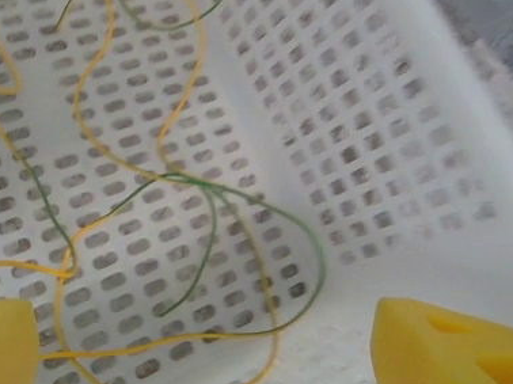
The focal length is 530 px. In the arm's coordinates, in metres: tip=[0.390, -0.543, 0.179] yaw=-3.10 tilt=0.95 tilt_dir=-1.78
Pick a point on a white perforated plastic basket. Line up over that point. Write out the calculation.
White perforated plastic basket: pixel (367, 73)
Where the gripper would land: (90, 364)
Offset right in the picture ≈ 0.094 m
Offset up in the picture ≈ 0.110 m
Picture right, in the arm's axes = (cos(yaw), sin(yaw)) = (cos(-3.10), sin(-3.10)) = (-0.999, -0.042)
Picture up, in the arm's axes = (-sin(yaw), cos(yaw)) = (0.042, -0.999)
Move = offset right * picture right + offset up * picture up = 0.094 * (-0.999, -0.042) + 0.110 * (0.042, -0.999) = (-0.089, -0.114) m
Goal = tip + move = (0.390, -0.543) + (-0.089, -0.114) = (0.301, -0.657) m
Distance to move = sqrt((-0.089)^2 + (-0.114)^2) = 0.145 m
Already lined up (within 0.02 m)? 0.145 >= 0.02, so no
